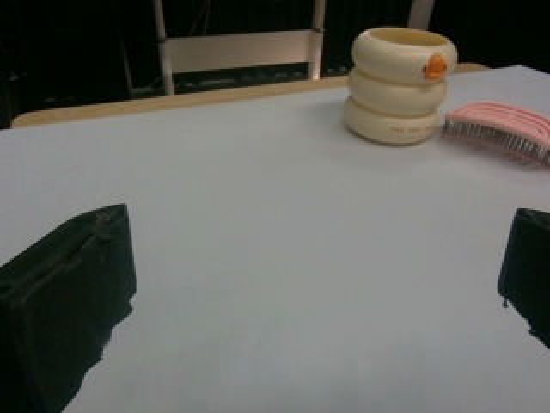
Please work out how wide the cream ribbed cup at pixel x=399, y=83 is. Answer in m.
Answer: 0.099
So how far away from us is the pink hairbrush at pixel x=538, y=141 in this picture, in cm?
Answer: 35.8
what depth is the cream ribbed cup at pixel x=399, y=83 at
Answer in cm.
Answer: 35.5
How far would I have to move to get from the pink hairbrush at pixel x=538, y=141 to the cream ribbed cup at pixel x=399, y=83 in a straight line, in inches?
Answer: 5.8
